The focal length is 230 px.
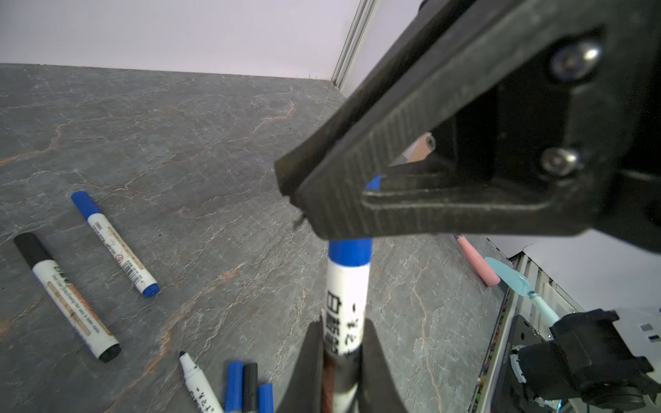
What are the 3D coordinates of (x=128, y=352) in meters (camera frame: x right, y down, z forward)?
(-0.179, 0.120, 0.200)

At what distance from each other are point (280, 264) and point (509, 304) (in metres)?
0.44

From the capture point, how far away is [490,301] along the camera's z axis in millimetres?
425

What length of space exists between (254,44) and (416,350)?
640mm

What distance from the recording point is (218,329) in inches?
9.29

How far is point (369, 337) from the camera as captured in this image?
0.07 m

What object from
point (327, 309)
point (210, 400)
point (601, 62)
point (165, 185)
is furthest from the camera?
point (165, 185)

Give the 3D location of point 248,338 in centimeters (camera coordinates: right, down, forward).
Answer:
(-9.0, 13.1, 24.1)

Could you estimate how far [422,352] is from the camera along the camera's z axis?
311 millimetres

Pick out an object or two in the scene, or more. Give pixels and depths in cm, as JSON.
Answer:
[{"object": "blue pen cap", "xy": [350, 251], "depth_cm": 6.6}]

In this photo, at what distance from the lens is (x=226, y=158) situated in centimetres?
37.5

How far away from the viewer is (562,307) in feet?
1.69

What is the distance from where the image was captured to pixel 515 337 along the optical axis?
1.271 feet

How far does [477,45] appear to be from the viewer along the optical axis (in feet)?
0.14

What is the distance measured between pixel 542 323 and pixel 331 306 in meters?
0.58

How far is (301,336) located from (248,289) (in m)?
0.08

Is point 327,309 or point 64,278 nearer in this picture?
point 327,309

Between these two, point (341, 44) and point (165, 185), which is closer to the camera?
point (165, 185)
